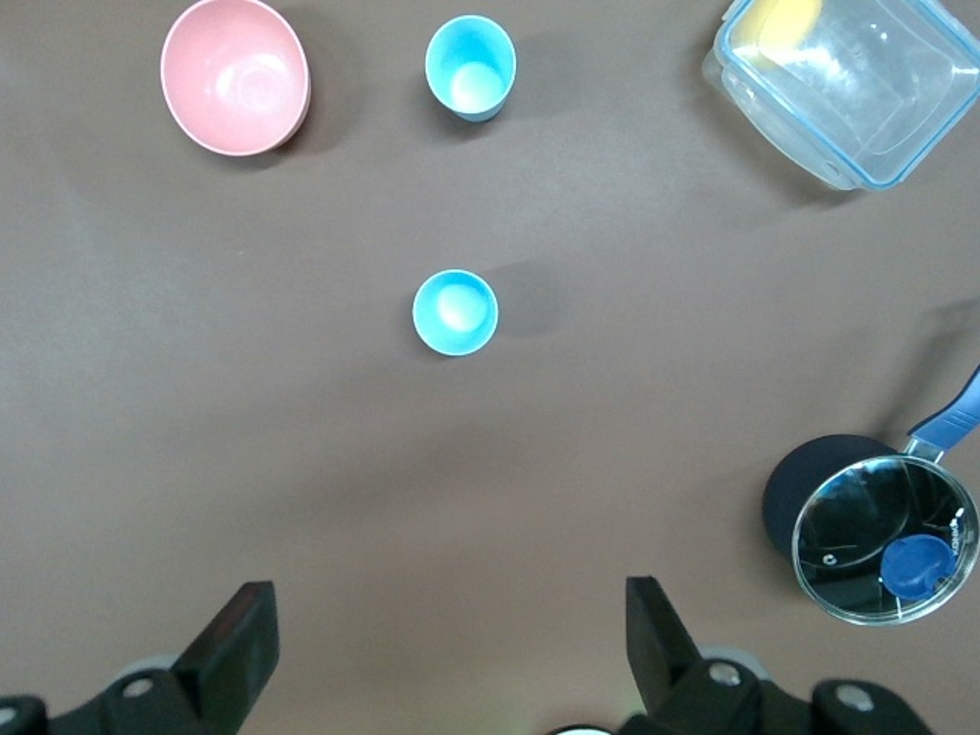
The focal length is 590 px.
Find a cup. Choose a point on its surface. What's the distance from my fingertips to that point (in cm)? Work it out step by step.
Where the fingertips would meet: at (454, 585), depth: about 16.4 cm
Cup: at (470, 57), depth: about 55.7 cm
Ahead = object depth - fingertip depth = 55.7 - 16.4 = 39.3 cm
Right of the fingertips: about -1.1 cm
Down from the fingertips: about -35.6 cm
Straight-line distance = sqrt(ahead^2 + right^2 + down^2) = sqrt(39.3^2 + (-1.1)^2 + (-35.6)^2) = 53.0 cm
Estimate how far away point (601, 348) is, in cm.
61.5
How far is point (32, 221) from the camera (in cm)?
61.4
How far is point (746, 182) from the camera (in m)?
0.58
